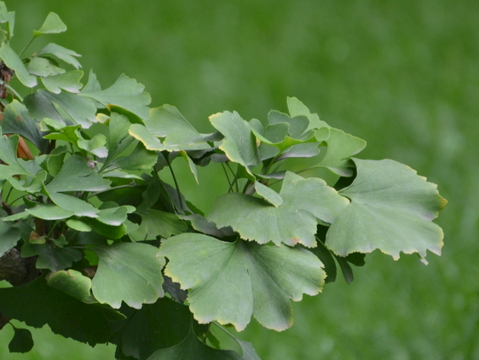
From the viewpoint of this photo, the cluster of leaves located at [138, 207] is 492 millimeters away.
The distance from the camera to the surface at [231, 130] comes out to 468 millimeters.
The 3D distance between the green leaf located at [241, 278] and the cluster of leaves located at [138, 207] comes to 63 millimeters.
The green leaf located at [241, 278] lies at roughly 457 millimeters from the camera.
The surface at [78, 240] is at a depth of 485 millimeters.
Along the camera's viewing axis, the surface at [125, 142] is 490 millimeters out.
